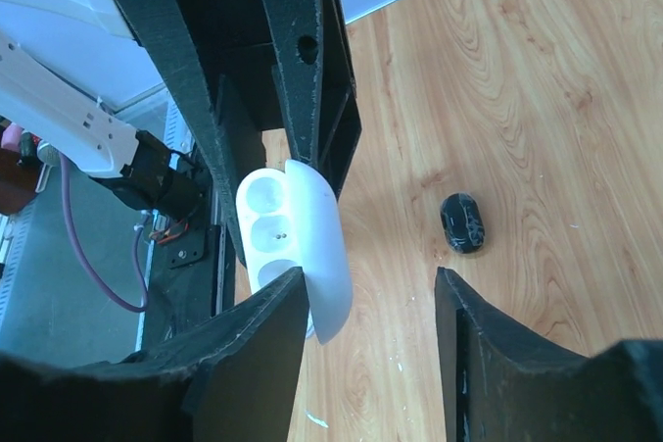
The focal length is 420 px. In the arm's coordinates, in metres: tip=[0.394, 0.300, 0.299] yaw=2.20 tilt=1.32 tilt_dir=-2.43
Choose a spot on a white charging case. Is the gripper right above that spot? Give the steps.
White charging case: pixel (286, 200)
Where the gripper would land: (485, 366)
Offset right in the picture ≈ -0.025 m
Offset up in the picture ≈ 0.027 m
Picture right, in the arm's axes = (cos(yaw), sin(yaw)) = (cos(2.20), sin(2.20)) = (-0.589, 0.808)
Picture up, in the arm's axes = (-sin(yaw), cos(yaw)) = (-0.808, -0.589)
Move = offset right × picture right + offset up × picture up = -0.025 × (-0.589, 0.808) + 0.027 × (-0.808, -0.589) = (-0.007, -0.036) m
New position = tip + move = (0.394, 0.300) + (-0.007, -0.036) = (0.387, 0.264) m
Length of the move = √((-0.007)² + (-0.036)²) = 0.037 m
Lined up (within 0.02 m)? 0.037 ≥ 0.02, so no
